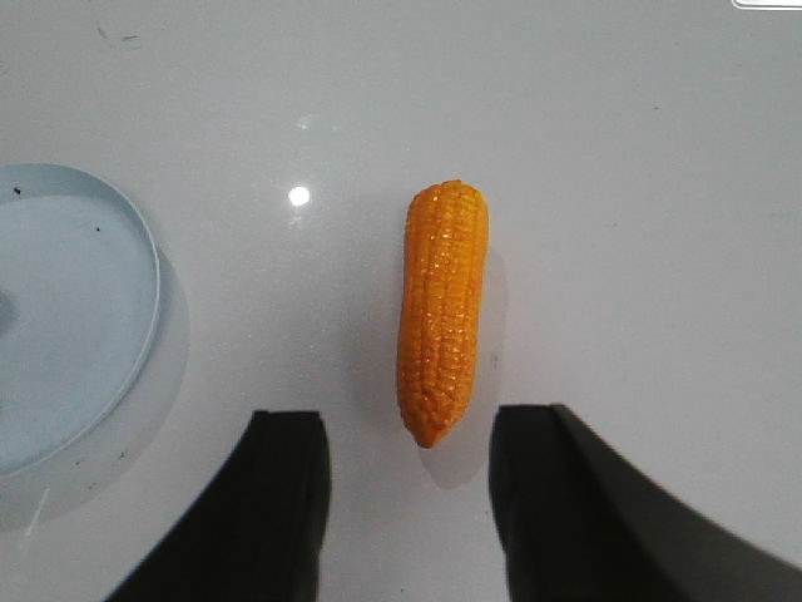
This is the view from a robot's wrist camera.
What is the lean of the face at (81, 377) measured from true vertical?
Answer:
around 89°
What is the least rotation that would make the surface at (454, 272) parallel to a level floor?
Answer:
around 14°
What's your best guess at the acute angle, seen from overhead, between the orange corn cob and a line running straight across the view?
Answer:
around 86°
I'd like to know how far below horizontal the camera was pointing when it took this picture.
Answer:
around 69°
